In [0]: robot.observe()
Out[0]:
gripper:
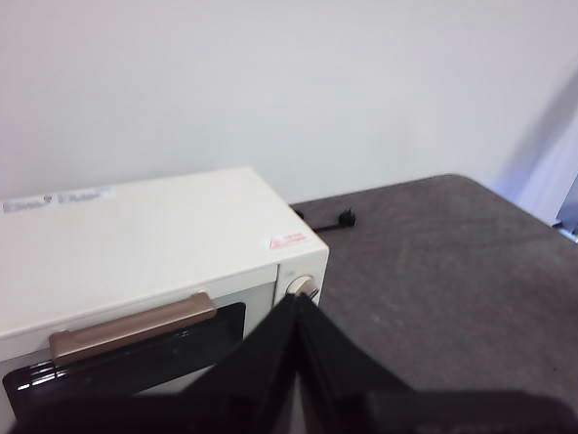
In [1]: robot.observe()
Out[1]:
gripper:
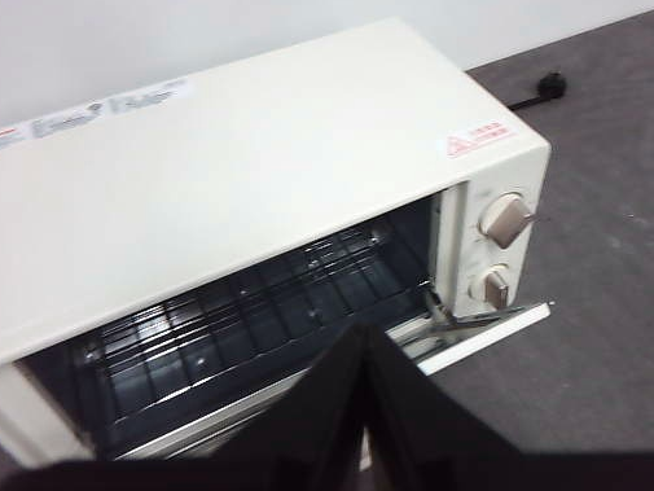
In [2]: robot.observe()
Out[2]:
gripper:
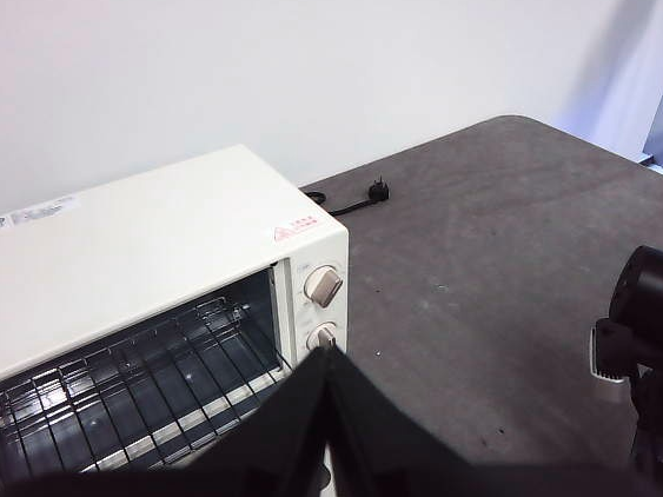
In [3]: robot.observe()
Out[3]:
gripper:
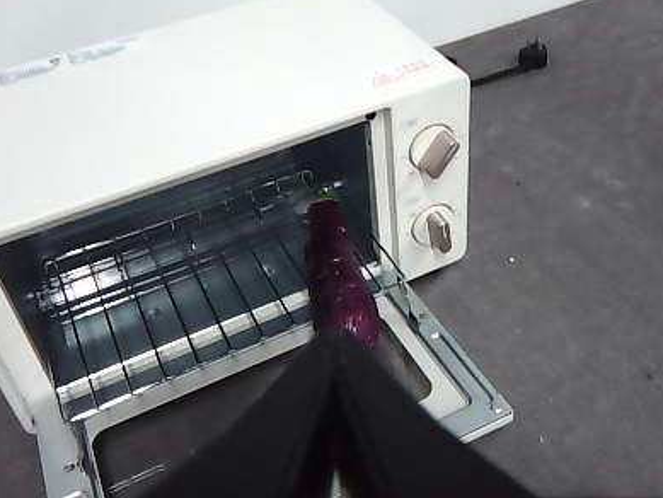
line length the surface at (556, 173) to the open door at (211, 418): 408 mm.
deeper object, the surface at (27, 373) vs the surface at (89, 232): The surface at (89, 232).
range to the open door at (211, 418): 599 mm.
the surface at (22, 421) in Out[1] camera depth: 333 mm.
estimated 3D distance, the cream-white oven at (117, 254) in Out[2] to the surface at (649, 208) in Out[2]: 794 mm.
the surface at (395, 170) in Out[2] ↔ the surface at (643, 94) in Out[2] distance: 909 mm.
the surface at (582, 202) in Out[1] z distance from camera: 611 mm.
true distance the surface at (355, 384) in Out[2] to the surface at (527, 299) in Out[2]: 642 mm.
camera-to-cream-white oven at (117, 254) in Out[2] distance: 450 mm.
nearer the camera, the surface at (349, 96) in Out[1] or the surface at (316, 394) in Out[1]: The surface at (316, 394) in Out[1].
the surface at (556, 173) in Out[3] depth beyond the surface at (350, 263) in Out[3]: 207 mm.
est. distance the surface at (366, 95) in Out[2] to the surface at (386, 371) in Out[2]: 504 mm.
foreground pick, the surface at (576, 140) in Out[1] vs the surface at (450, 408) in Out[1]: The surface at (450, 408) in Out[1].
